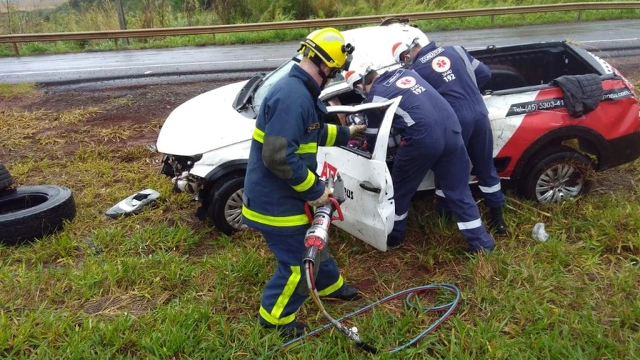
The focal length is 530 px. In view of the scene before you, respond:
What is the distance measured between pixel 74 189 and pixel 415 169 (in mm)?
3823

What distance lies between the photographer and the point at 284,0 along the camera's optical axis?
18.3m

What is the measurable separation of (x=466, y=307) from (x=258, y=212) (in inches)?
58.9

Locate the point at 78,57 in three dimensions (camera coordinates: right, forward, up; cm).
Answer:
(-639, 1403, 326)

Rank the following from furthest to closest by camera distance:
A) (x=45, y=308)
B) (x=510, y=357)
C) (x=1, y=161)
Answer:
(x=1, y=161) → (x=45, y=308) → (x=510, y=357)

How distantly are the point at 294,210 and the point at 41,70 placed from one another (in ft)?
36.9

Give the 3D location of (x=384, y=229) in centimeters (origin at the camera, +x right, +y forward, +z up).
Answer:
(44, 361, -34)

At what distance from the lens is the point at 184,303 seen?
365 cm

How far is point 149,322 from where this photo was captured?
11.3ft

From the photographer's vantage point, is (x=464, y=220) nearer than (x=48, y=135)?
Yes

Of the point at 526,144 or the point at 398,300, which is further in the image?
the point at 526,144

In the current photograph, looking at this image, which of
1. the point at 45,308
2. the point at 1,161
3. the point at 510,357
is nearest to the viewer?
the point at 510,357

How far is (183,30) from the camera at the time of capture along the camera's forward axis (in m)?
15.0

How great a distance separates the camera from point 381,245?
3725 mm

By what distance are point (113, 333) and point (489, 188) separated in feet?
9.80

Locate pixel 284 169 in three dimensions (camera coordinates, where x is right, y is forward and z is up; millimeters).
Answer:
(-194, 2873, 56)

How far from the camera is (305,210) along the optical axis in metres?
3.18

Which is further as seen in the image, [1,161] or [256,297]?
[1,161]

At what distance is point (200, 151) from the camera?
4414 mm

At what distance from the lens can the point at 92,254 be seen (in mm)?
4359

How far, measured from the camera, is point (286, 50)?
13.1m

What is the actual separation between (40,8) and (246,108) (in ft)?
69.6

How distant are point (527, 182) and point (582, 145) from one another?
583mm
